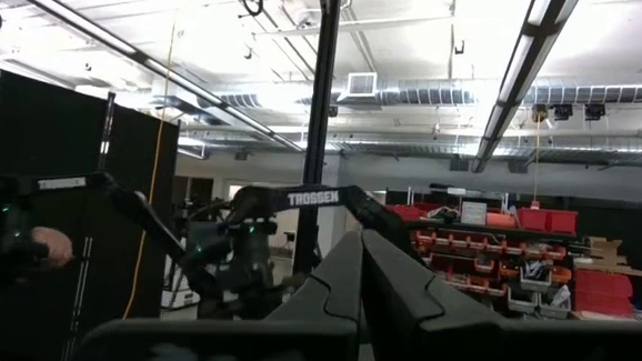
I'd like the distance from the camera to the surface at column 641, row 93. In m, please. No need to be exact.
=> 3.26 m
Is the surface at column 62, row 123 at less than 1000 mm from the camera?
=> no
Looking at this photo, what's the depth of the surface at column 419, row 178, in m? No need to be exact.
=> 4.70 m
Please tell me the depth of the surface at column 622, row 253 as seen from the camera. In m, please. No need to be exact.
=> 3.43 m
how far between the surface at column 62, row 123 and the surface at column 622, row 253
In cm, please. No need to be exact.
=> 473 cm
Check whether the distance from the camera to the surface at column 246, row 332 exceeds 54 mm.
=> no
